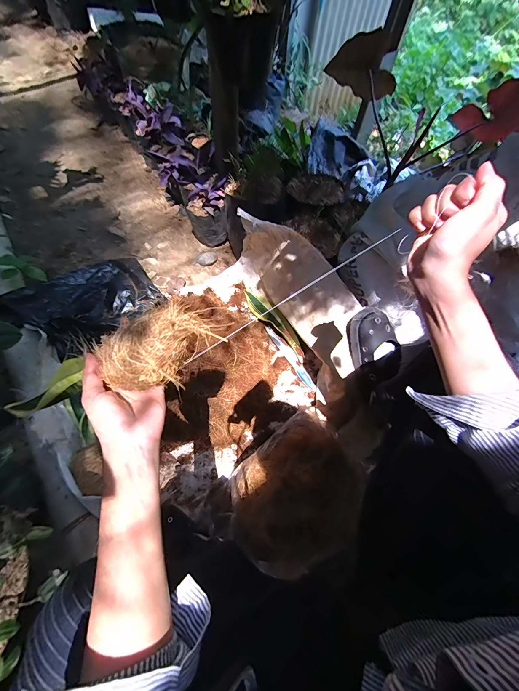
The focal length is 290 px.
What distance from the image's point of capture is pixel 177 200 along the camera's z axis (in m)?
1.10

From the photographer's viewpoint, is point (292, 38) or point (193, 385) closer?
point (193, 385)

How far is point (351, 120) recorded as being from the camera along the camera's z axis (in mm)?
1175

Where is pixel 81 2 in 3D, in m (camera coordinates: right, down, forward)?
(-1.084, -2.087, 1.745)

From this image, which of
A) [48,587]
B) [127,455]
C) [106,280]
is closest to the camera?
[127,455]

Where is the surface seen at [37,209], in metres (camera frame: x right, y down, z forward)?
(-0.799, -0.490, 1.033)

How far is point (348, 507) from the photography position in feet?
1.68

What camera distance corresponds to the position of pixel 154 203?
3.617ft

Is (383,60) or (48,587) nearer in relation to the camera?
(48,587)

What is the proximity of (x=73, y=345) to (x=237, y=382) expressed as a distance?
45.8 cm

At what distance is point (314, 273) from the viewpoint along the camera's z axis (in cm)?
65.6

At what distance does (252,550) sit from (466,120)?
1304 mm

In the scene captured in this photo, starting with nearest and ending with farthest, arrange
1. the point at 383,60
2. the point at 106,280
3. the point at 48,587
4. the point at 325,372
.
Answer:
the point at 48,587 → the point at 325,372 → the point at 106,280 → the point at 383,60

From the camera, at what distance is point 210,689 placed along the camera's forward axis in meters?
0.24

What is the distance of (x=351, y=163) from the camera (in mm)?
1275

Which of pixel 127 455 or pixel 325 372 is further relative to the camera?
pixel 325 372

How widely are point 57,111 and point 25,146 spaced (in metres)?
0.33

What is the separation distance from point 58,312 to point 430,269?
0.84 metres

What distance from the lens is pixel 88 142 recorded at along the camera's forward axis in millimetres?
1267

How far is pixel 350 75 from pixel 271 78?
0.61 meters

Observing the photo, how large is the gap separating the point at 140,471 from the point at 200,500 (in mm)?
461

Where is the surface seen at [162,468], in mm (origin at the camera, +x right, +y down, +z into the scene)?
(-223, 283, 659)

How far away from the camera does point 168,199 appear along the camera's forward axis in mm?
1119
